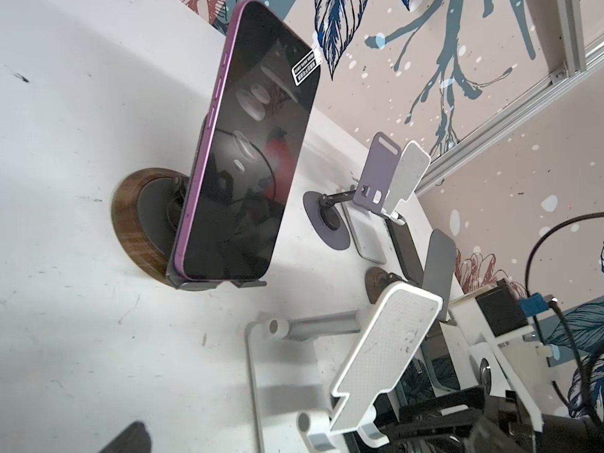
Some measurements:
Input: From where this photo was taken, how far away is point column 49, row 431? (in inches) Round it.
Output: 5 inches
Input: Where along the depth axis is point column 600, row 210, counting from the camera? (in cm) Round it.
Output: 66 centimeters
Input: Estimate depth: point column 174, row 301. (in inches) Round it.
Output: 8 inches
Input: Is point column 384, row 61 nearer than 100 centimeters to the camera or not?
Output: yes
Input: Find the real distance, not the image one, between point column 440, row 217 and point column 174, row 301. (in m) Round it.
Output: 0.82 meters
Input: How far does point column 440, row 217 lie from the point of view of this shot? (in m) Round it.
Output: 0.89 meters
